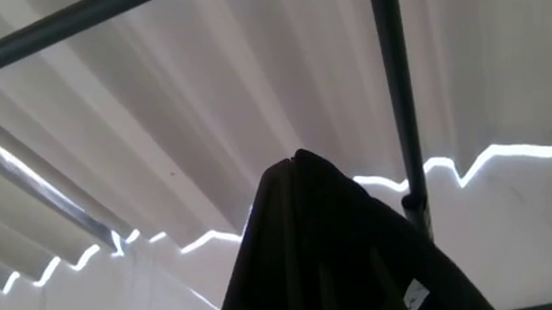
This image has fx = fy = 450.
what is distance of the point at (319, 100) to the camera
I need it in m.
Looks like 1.273 metres.
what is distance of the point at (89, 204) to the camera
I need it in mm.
The camera is 1577 millimetres from the point at (89, 204).
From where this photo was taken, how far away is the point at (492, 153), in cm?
138.5 centimetres or so.
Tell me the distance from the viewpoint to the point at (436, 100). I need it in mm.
It's 1258 millimetres away.
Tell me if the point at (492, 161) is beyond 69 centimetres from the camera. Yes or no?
yes
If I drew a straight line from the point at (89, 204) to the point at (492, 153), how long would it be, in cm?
It comes to 136.8 centimetres.
